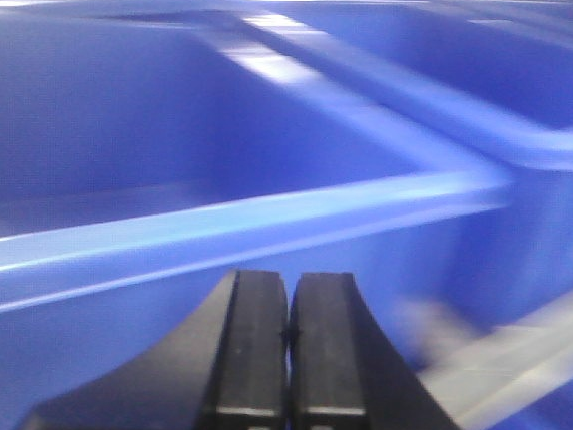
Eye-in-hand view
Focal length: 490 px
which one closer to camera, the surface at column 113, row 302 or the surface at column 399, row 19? When the surface at column 113, row 302 and the surface at column 399, row 19 are compared by distance to the camera, the closer is the surface at column 113, row 302.
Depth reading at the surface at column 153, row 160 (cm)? Judging by eye, the surface at column 153, row 160 is 51.6 cm from the camera.
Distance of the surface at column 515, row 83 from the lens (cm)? The range from the camera to the surface at column 515, row 83 is 65.9 cm.
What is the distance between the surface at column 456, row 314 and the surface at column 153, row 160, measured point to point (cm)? Measured in 3D, the distance from the surface at column 456, row 314 to the surface at column 153, row 160 is 32.6 cm.
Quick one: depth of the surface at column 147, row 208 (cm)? From where the picture was taken, the surface at column 147, row 208 is about 51.8 cm away.
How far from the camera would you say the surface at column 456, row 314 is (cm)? Relative to the camera, the surface at column 456, row 314 sits at a depth of 40.7 cm.
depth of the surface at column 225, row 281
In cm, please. Measured from the camera, the surface at column 225, row 281 is 11.4 cm away.
